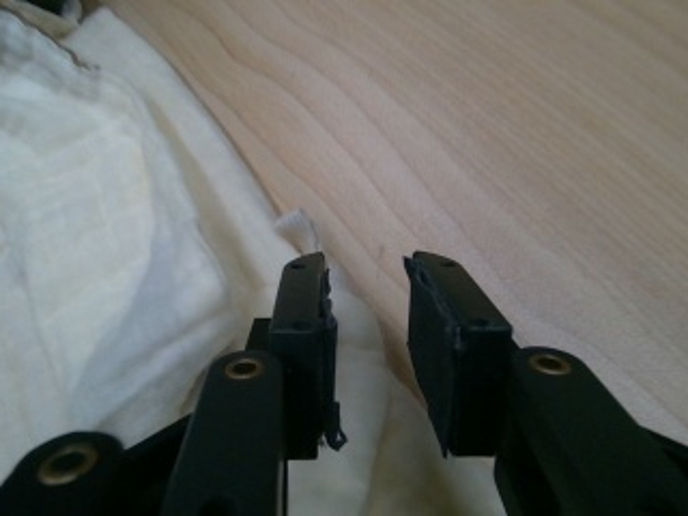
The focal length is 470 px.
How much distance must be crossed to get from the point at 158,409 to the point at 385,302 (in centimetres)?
5.9

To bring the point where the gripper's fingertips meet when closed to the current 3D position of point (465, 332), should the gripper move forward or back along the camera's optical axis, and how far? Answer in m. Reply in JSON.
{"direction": "back", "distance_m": 0.042}

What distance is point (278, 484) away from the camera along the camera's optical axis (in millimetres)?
49

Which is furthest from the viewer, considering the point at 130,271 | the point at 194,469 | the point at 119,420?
the point at 130,271

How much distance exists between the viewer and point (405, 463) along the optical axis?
0.109 meters

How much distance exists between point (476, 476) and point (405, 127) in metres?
0.101

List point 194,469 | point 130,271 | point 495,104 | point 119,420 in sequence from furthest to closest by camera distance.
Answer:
1. point 495,104
2. point 130,271
3. point 119,420
4. point 194,469

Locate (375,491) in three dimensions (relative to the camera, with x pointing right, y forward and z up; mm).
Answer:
(7, 101, -51)

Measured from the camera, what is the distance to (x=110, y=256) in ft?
0.408

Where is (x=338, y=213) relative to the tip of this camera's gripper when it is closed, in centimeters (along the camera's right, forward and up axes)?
(-0.7, 2.6, 1.9)

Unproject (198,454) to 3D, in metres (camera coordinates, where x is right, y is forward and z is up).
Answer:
(-0.017, 0.052, -0.022)

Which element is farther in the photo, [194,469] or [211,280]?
[211,280]

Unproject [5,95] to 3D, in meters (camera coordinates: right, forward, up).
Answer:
(-0.122, 0.164, 0.059)

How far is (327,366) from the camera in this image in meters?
0.076

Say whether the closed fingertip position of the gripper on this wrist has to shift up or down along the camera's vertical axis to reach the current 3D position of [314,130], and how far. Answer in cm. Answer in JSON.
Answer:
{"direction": "up", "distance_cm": 4.8}

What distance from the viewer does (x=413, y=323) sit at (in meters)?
0.091

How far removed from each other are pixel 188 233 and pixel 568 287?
0.333 ft

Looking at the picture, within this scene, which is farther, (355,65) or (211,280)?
(355,65)

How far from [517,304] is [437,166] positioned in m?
0.047

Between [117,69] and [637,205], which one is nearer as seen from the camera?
[637,205]

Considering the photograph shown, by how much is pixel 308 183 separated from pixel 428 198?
0.037 meters

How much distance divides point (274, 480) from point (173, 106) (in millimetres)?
144

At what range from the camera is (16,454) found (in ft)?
0.382

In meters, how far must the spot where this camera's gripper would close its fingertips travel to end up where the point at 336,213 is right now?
0.033

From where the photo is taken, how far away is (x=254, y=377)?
0.214ft

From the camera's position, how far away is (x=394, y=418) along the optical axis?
0.343 feet

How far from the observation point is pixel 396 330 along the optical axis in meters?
0.108
